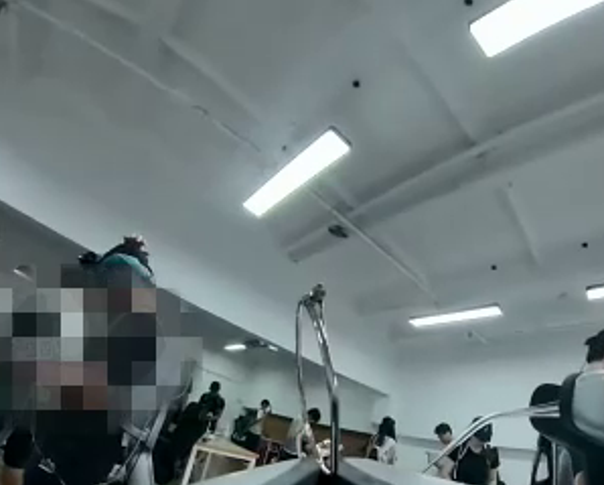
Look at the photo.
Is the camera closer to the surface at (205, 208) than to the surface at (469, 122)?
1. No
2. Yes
1
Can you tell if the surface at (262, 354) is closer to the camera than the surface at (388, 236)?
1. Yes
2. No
2
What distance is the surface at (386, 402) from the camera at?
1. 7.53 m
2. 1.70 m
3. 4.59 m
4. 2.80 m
3
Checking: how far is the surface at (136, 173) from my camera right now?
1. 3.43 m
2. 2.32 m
1
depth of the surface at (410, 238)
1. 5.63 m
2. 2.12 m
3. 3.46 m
3
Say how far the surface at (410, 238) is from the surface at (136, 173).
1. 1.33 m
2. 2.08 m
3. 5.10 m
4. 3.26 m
4
